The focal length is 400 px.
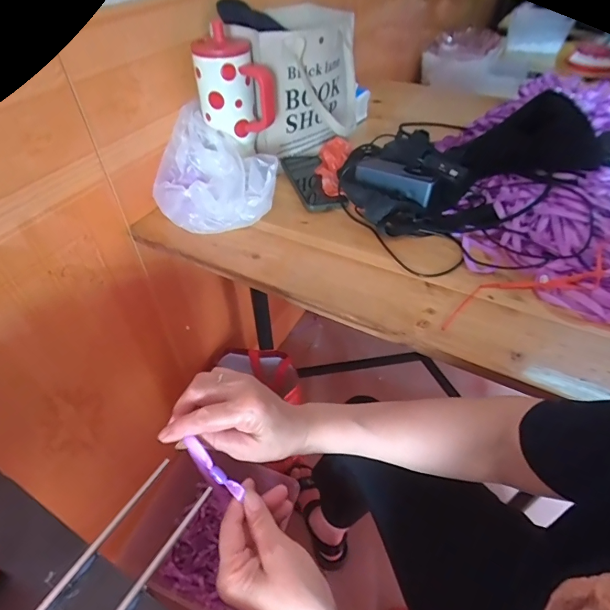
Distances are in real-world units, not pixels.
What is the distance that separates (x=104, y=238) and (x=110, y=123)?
0.539 feet

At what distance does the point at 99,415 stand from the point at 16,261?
326mm

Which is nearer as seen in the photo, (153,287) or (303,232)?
(303,232)

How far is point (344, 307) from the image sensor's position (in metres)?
0.512

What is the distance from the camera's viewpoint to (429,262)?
56.3 centimetres

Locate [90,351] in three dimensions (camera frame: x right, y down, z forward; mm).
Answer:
(-350, 76, 661)

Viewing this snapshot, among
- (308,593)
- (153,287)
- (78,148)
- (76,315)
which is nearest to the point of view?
(308,593)

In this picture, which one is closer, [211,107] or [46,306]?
[46,306]

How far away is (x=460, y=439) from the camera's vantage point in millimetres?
392

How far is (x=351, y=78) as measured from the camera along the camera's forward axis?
2.417 feet

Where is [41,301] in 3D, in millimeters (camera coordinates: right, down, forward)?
(-365, -5, 561)

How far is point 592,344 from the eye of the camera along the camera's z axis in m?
0.462

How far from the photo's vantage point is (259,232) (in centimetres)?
63.8

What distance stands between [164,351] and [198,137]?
0.433 m

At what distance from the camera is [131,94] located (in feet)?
1.956

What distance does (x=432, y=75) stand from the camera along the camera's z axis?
5.502ft

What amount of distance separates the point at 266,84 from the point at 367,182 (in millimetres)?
212

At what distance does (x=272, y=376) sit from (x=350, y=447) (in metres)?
0.697

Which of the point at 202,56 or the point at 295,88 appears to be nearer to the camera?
the point at 202,56

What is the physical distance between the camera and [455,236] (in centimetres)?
60.4

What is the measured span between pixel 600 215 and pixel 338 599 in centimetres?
91.3

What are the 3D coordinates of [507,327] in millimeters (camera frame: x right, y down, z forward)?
(242, 27, 484)

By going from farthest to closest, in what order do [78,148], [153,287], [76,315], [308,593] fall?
[153,287], [76,315], [78,148], [308,593]
